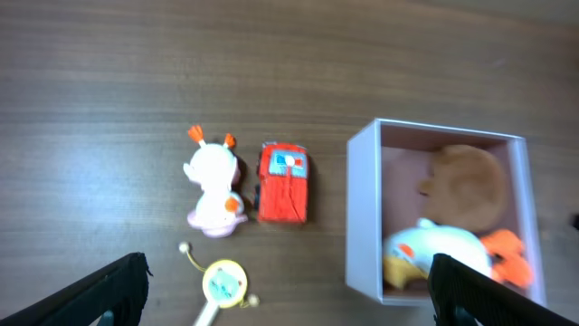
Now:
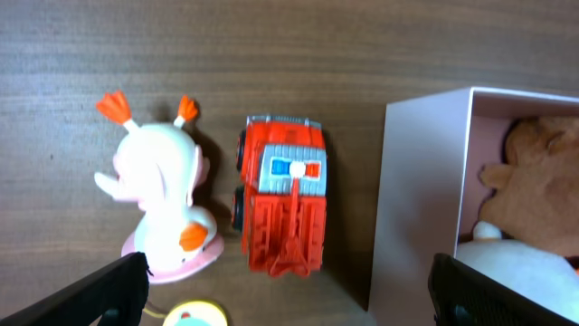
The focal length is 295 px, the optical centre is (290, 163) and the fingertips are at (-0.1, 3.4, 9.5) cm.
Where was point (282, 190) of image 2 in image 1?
[282, 173]
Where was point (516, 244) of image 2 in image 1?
[439, 226]
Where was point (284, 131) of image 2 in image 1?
[284, 147]
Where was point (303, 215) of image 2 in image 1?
[293, 187]
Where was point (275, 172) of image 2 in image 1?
[278, 162]
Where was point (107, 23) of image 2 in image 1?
[190, 97]
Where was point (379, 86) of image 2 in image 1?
[342, 131]
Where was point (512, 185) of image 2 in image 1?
[432, 188]
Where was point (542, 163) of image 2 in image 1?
[443, 170]
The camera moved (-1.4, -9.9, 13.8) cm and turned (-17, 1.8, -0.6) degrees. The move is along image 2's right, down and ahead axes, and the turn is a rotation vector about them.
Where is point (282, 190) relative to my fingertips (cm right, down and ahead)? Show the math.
Match in image 1: (282, 173)
Lens distortion: small
Without the rotation = (282, 173) rotated by (17, -1.8, 0.6) degrees = (273, 83)
Disparity in y = 83 - 190 = -107 px
Pixels from centre = 83 - 163 = -80 px
Depth = (focal length * move down - pixels from centre * move ahead) / disparity = (295 * (-9.9) - (-80) * 13.8) / (-107) = (-2920.5 - (-1104)) / (-107) = -1816.5 / (-107) = 17.0 cm
Right of the camera = (x - centre x) * depth / focal length = (282 - 290) * 17.0 / 295 = -0.5 cm
Down from the camera = (y - centre y) * depth / focal length = (190 - 163) * 17.0 / 295 = 1.6 cm
From the fingertips = (right, down, depth) - fingertips = (-0.5, 1.6, 17.0) - (-0.1, 3.4, 9.5) = (-0.4, -1.8, 7.5) cm
Between the fingers? no
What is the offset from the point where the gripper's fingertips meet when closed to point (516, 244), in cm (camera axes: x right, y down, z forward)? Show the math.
Match in image 1: (439, 226)
Lens distortion: small
Without the rotation = (439, 226) rotated by (17, -1.8, 0.6) degrees = (425, 139)
Disparity in y = 139 - 244 = -105 px
Pixels from centre = 139 - 163 = -24 px
Depth = (focal length * move down - pixels from centre * move ahead) / disparity = (295 * (-9.9) - (-24) * 13.8) / (-105) = (-2920.5 - (-331.2)) / (-105) = -2589.3 / (-105) = 24.7 cm
Right of the camera: about 19.2 cm
Down from the camera: about 6.9 cm
From the fingertips = (right, down, depth) - fingertips = (19.2, 6.9, 24.7) - (-0.1, 3.4, 9.5) = (19.3, 3.5, 15.2) cm
Between the fingers? no
